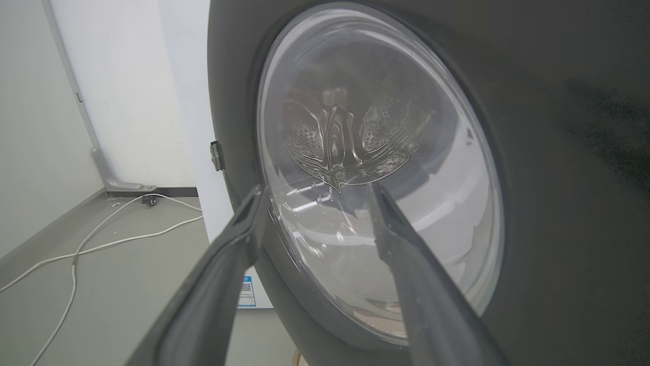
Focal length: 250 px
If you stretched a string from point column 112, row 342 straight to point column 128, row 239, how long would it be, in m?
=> Roughly 0.430 meters in a straight line.
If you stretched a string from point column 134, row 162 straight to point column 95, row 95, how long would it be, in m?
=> Roughly 0.296 meters in a straight line.
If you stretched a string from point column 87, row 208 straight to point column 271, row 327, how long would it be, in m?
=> Roughly 0.974 meters in a straight line.
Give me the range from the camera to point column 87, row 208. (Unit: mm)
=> Somewhere near 1001 millimeters.
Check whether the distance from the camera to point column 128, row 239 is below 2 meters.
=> Yes.
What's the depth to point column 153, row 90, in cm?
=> It's 92.1 centimeters away.
